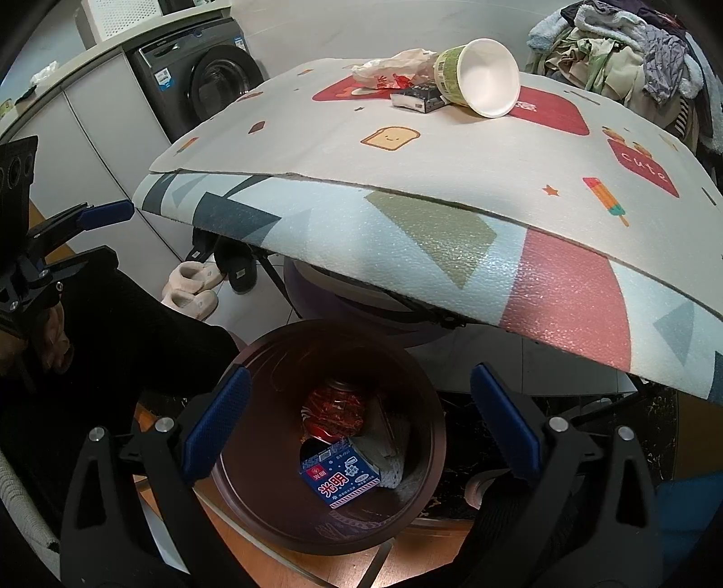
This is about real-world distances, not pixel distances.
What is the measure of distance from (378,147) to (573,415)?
691 mm

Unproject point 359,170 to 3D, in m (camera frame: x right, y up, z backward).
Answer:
(-0.002, 0.088, -0.193)

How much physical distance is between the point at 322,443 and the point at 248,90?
1.378 metres

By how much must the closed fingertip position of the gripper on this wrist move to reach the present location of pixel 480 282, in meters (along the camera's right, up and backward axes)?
(0.059, 0.041, -0.003)

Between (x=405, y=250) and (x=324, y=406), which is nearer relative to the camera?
(x=405, y=250)

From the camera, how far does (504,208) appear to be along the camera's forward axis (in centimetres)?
14.8

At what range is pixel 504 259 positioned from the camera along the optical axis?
0.133 meters

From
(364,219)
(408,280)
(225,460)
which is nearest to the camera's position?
(408,280)

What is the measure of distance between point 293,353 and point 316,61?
0.707 metres

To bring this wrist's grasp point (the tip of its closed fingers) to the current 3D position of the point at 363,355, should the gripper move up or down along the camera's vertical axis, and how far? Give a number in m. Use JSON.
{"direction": "down", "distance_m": 0.043}

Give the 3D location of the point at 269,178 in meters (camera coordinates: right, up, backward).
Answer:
(-0.079, 0.095, -0.216)

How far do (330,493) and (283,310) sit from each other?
519mm

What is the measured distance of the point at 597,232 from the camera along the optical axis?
12.5 cm

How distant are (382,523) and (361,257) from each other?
24.5cm

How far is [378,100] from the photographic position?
0.278 meters

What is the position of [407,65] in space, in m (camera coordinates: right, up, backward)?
(0.053, 0.261, -0.242)

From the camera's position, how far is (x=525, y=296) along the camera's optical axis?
0.122 metres

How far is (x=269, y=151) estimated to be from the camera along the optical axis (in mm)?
246

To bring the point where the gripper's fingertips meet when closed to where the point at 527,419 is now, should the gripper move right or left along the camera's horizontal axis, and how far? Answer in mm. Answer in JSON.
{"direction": "right", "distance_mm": 51}

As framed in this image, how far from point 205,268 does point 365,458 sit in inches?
32.13

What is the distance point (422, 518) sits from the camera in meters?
0.407

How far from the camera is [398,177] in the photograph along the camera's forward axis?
0.588ft

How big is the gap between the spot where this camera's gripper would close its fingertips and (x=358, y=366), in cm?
24.4

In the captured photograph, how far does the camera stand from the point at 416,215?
159 mm

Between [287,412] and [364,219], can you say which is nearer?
[364,219]

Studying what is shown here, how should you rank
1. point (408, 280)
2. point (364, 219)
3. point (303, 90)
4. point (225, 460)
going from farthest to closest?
point (303, 90) > point (225, 460) > point (364, 219) > point (408, 280)

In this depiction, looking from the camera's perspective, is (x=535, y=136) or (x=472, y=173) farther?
(x=535, y=136)
